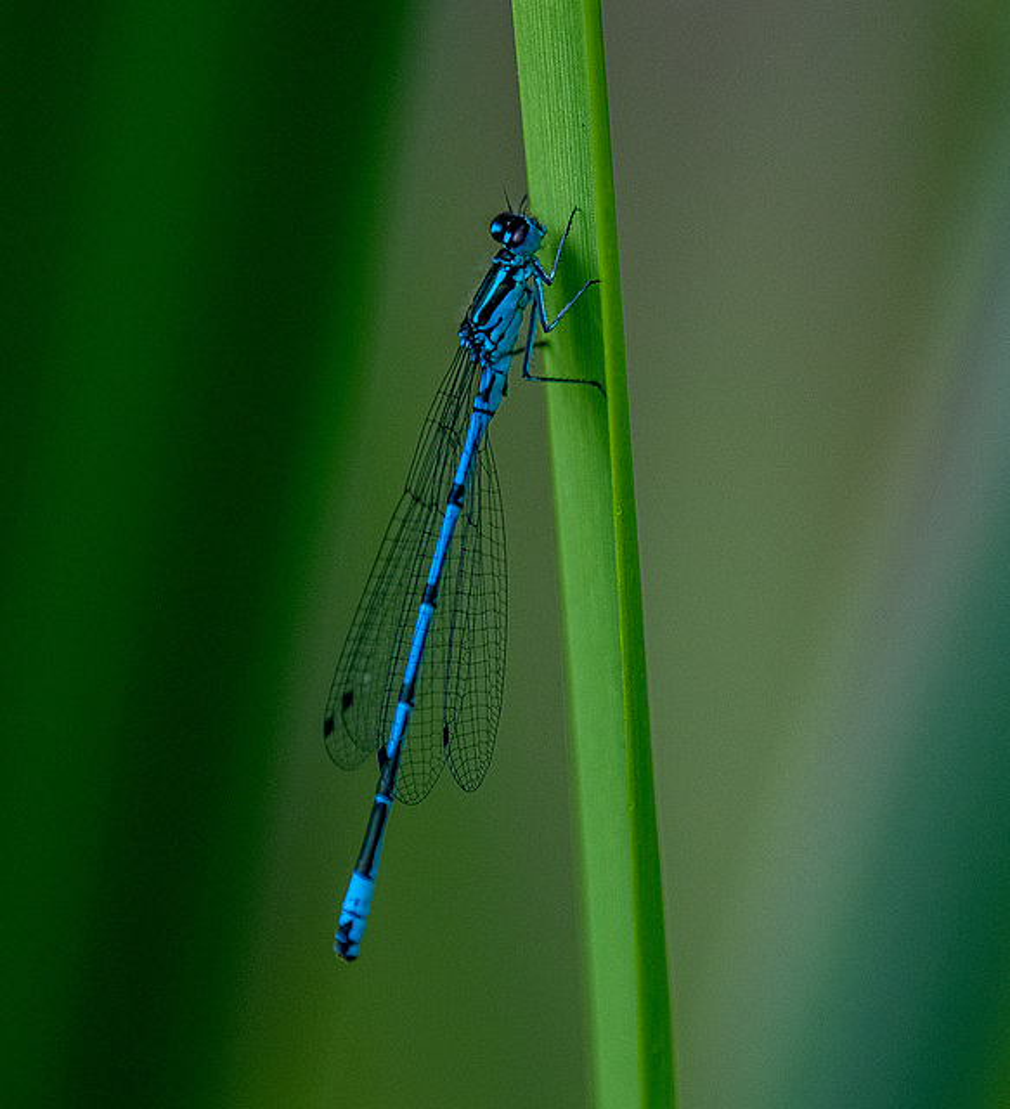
the spot at [16, 477] depth (from camera) - 2 in.
